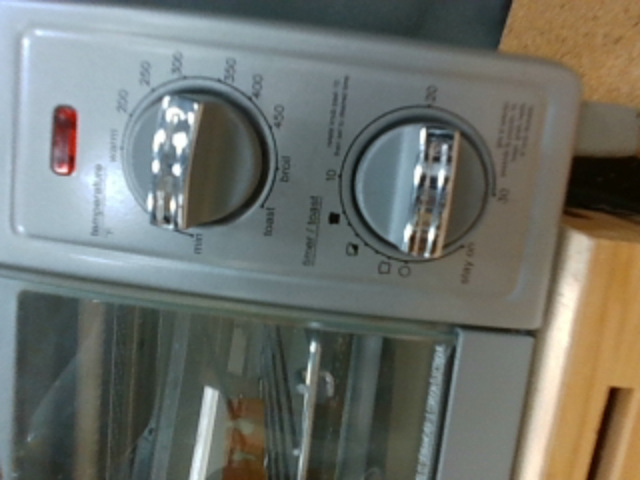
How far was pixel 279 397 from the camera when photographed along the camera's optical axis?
0.194m

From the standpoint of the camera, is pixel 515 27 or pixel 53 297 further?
pixel 515 27

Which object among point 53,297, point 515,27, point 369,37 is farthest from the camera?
point 515,27

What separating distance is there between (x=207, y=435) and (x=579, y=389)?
0.116 meters

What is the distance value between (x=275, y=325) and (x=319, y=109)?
0.065m

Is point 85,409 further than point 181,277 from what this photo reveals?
Yes

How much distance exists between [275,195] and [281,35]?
4.3 cm

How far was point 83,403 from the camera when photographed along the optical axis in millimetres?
197

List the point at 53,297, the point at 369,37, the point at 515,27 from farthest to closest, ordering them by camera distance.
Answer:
the point at 515,27 > the point at 53,297 > the point at 369,37

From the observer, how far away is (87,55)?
0.554 ft

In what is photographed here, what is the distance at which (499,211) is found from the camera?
17.4 cm

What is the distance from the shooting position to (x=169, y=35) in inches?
6.52

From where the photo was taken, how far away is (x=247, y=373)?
19.3 centimetres

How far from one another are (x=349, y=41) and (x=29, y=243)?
0.356 ft

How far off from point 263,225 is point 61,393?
8.9 cm

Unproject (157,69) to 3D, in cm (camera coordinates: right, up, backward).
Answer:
(-4.7, 4.6, -16.7)

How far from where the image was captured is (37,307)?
189mm

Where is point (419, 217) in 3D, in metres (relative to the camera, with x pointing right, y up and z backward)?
(0.023, 0.006, -0.156)

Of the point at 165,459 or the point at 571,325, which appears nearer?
the point at 571,325

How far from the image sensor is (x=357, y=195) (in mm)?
169

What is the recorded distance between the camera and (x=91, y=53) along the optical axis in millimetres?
168

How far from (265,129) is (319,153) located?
16 millimetres

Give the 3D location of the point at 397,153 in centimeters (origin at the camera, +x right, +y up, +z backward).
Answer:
(1.8, 2.3, -16.3)
